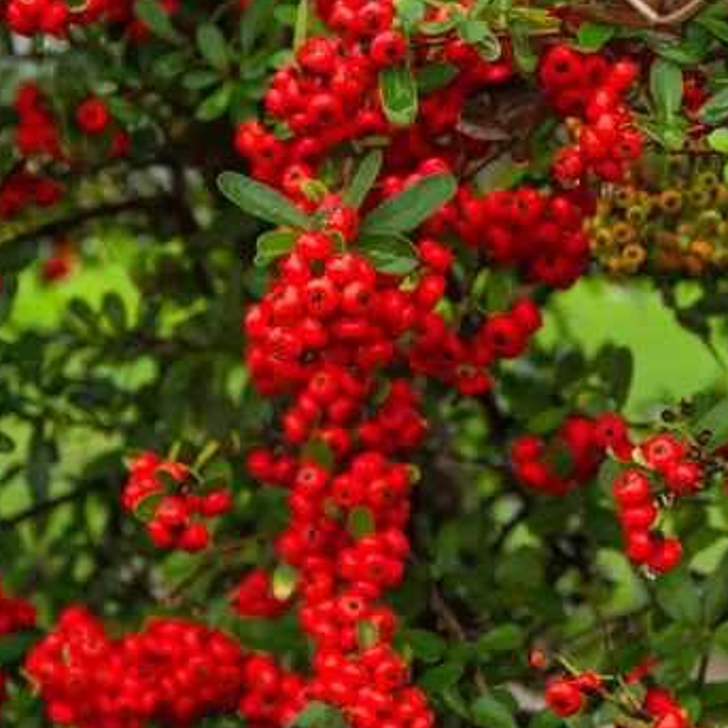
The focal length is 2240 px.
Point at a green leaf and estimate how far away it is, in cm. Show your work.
Position in the image: (410, 204)
Edge pixels: (361, 230), (455, 181)
Size in pixels = √((455 - 361)² + (230 - 181)²) = 106 px
Real size ≈ 2.0 cm
Depth = focal length × real size / size in pixels = 2240 × 2.0 / 106 = 42.3 cm
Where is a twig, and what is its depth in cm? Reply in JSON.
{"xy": [81, 219], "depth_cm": 60.6}
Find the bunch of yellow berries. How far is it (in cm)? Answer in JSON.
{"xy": [684, 221], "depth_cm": 52.6}
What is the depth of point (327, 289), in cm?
41.5
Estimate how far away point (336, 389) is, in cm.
46.2
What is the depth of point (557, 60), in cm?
45.5
